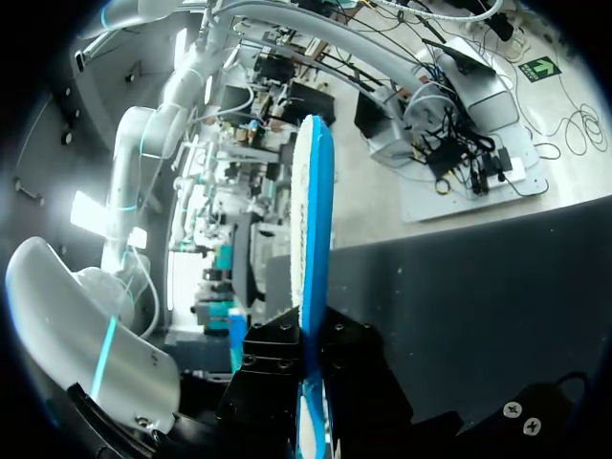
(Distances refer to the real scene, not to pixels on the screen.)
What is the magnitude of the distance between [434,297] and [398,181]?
3.280ft

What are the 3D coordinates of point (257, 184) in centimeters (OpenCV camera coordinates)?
(-110.8, -102.4, 370.4)

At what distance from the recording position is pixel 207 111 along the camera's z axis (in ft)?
15.91

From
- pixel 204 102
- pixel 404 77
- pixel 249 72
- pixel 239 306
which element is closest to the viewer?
pixel 404 77

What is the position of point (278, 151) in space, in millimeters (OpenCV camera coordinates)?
(-383, -901, 1974)

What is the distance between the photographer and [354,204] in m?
1.54

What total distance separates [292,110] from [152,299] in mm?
5961

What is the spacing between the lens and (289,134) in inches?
85.59

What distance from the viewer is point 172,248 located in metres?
1.32

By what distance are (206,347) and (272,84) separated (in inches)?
199.80

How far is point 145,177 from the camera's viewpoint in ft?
11.19

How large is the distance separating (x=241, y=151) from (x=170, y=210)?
14.149 feet

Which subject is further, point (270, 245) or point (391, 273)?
point (270, 245)

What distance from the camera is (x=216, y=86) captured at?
4.43 m

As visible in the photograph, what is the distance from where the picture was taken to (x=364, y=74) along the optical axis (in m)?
0.98

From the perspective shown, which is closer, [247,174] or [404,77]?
[404,77]

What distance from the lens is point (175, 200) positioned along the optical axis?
477.8 centimetres
